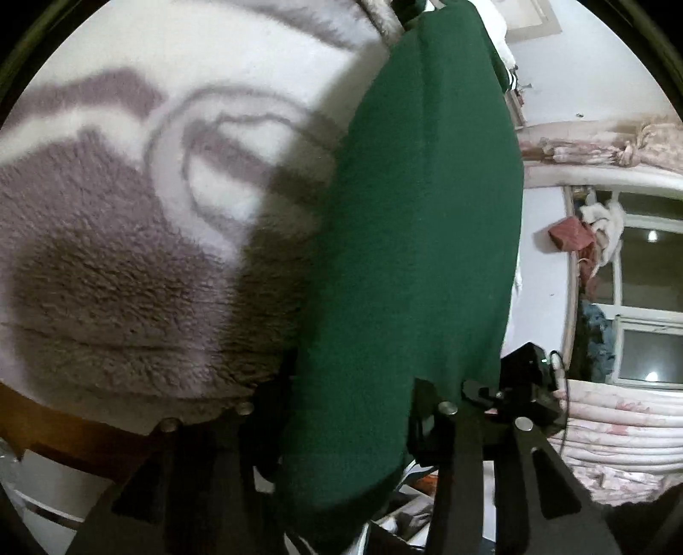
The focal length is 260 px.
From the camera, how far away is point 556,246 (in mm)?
1110

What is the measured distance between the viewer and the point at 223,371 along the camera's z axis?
0.085m

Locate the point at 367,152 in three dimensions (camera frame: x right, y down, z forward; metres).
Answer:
(0.007, -0.047, 0.080)

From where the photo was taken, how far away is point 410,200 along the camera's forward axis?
0.079 m

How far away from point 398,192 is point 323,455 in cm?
8.3

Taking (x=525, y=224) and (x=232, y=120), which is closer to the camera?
(x=232, y=120)

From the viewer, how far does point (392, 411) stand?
0.072m

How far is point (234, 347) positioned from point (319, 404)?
0.039 metres

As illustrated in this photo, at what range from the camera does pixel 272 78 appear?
0.074m

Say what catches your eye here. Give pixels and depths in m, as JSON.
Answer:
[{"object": "fuzzy grey-and-white blanket", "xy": [128, 265], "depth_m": 0.054}, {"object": "green fleece garment", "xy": [418, 239], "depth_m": 0.079}]

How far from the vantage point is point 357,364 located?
7.3 centimetres

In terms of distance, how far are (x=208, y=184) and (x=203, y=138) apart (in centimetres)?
1.6

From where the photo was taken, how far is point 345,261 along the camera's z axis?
0.252 feet

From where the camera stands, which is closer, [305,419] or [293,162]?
[305,419]

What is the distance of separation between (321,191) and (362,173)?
2.7cm

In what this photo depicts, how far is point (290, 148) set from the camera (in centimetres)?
8.8

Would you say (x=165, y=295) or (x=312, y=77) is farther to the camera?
(x=312, y=77)

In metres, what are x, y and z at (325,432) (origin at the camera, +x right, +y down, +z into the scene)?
(-0.006, 0.040, 0.068)
